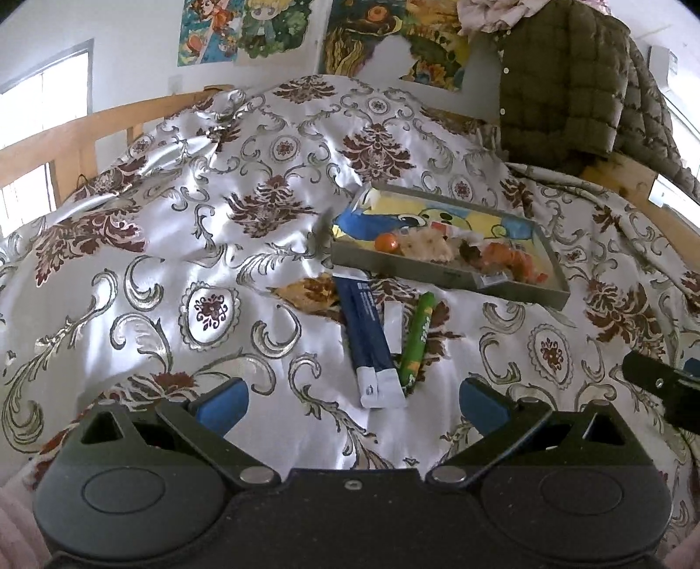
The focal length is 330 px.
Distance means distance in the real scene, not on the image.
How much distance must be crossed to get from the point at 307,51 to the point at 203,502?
4.111 feet

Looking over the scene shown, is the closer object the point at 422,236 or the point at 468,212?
the point at 422,236

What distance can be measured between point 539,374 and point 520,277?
14.9cm

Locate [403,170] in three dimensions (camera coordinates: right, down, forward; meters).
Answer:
(0.105, -0.280, 0.652)

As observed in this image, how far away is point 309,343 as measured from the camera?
29.9cm

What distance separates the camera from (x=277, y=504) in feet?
0.166

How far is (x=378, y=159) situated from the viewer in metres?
0.651

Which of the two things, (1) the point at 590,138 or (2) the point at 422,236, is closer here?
(2) the point at 422,236

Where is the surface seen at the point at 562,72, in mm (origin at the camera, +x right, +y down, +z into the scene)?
(556, -609, 571)

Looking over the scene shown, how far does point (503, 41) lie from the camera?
2.254 feet

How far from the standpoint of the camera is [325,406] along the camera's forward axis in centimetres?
25.0

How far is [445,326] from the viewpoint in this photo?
0.363 m

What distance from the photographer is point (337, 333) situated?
0.317m

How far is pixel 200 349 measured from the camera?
0.892 ft

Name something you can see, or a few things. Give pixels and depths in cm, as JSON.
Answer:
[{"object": "green stick", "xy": [418, 339], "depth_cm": 32.8}, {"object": "white wrapper", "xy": [393, 321], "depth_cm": 35.3}, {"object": "pale snack bag", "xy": [427, 246], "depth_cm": 46.7}, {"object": "blue packet", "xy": [365, 336], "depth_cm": 31.8}, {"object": "quilt", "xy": [198, 246], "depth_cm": 36.8}, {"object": "grey tray", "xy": [452, 275], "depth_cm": 41.5}]

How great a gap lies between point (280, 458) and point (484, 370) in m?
0.224

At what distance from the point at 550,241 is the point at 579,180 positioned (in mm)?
260

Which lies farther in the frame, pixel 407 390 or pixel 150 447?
pixel 407 390
